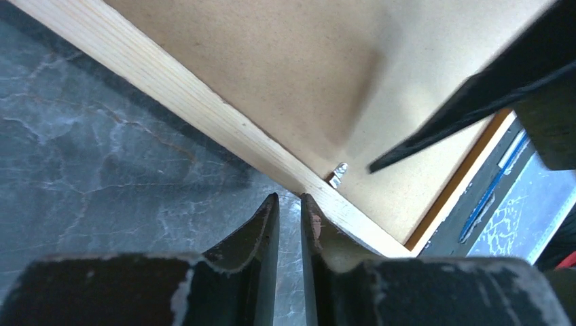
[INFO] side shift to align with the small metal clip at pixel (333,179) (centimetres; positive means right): 2.5
